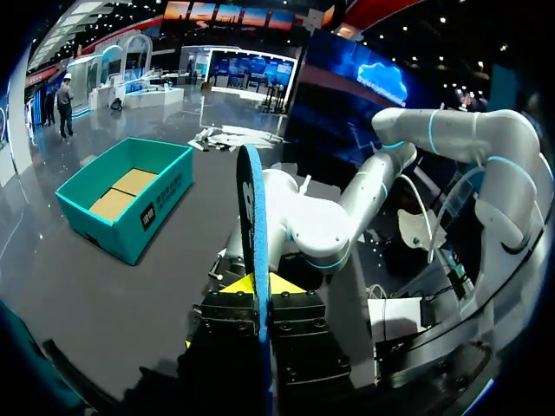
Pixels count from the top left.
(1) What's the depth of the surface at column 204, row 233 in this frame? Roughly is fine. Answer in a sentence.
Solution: The surface at column 204, row 233 sits about 0.5 m away.
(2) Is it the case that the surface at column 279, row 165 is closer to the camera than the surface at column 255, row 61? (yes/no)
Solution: yes
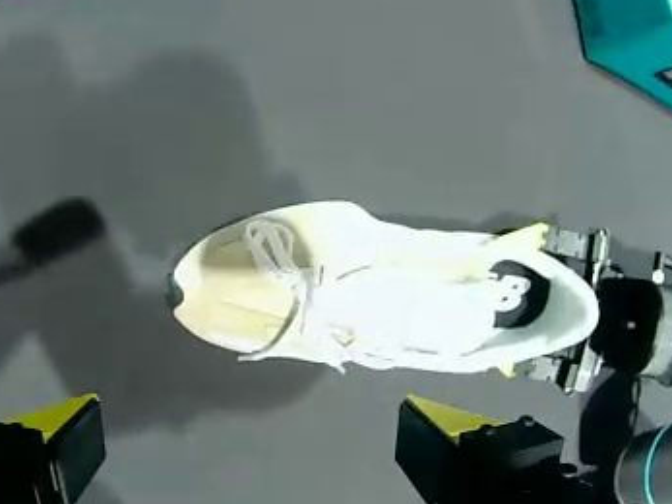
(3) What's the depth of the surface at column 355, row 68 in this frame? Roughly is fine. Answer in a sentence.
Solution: The surface at column 355, row 68 sits about 0.3 m away.
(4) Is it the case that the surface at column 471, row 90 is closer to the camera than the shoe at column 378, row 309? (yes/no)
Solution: no
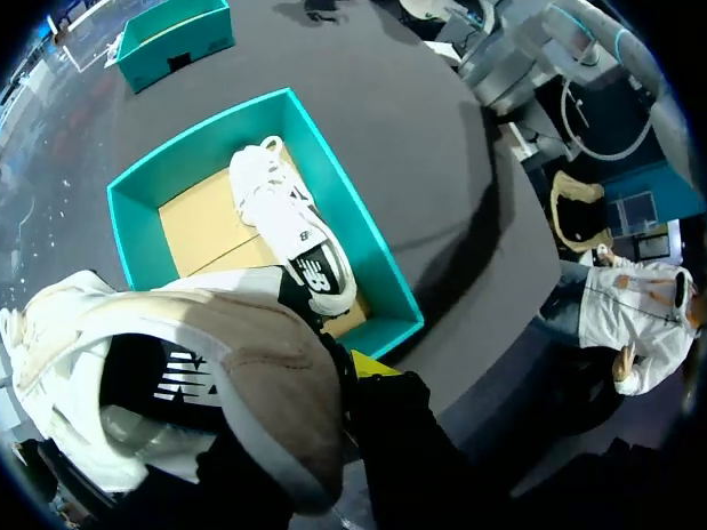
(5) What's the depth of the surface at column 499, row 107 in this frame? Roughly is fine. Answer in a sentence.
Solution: The surface at column 499, row 107 sits about 0.8 m away.
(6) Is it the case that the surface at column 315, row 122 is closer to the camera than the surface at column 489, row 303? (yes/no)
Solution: yes
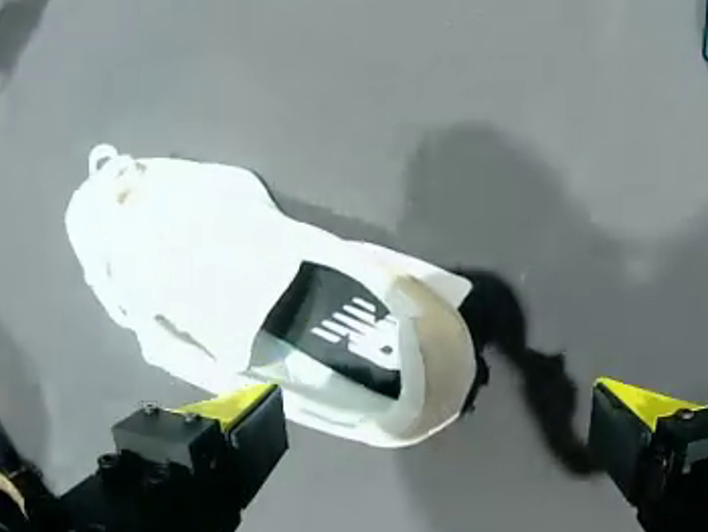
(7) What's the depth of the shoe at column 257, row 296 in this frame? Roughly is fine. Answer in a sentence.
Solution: The shoe at column 257, row 296 sits about 0.2 m away.
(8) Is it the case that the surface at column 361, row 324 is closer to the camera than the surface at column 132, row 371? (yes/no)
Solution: yes
